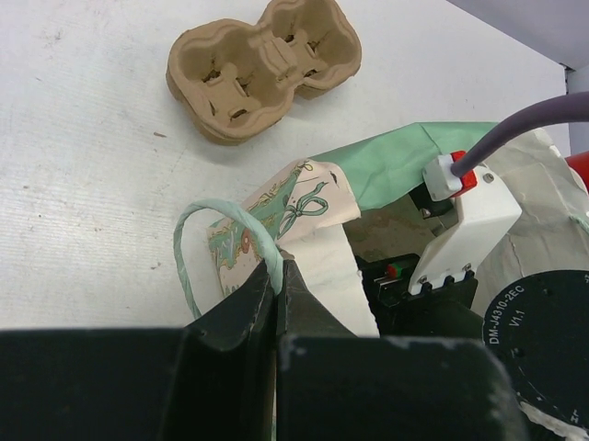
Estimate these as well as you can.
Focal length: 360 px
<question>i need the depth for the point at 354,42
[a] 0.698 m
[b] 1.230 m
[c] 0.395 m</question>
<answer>[c]</answer>
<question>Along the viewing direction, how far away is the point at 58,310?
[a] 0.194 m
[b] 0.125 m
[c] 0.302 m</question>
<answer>[c]</answer>
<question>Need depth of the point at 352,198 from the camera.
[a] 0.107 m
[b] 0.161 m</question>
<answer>[b]</answer>
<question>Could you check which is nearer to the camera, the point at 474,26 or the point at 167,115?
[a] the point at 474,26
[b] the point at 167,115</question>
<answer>[b]</answer>
